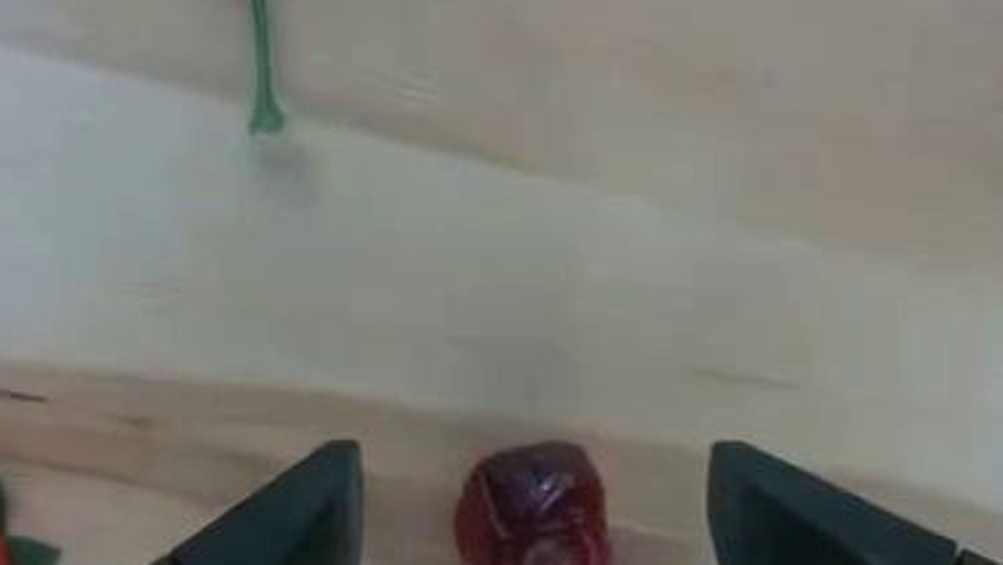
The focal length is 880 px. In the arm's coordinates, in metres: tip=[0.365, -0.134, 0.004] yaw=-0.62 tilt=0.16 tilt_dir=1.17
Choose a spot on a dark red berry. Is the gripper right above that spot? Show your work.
Dark red berry: pixel (534, 523)
Going straight down, the gripper lands at: (561, 457)
Offset right in the picture ~ -0.004 m
Offset up in the picture ~ -0.008 m
Picture right, in the arm's axes = (cos(yaw), sin(yaw)) = (cos(-0.62), sin(-0.62)) = (0.814, -0.581)
Picture up, in the arm's axes = (-sin(yaw), cos(yaw)) = (0.581, 0.814)
Move = offset right * picture right + offset up * picture up = -0.004 * (0.814, -0.581) + (-0.008) * (0.581, 0.814) = (-0.008, -0.004) m
New position = tip + move = (0.365, -0.134) + (-0.008, -0.004) = (0.357, -0.138) m
Distance to move = sqrt((-0.008)**2 + (-0.004)**2) = 0.009 m
Lined up (within 0.02 m)? 0.009 < 0.02, so yes
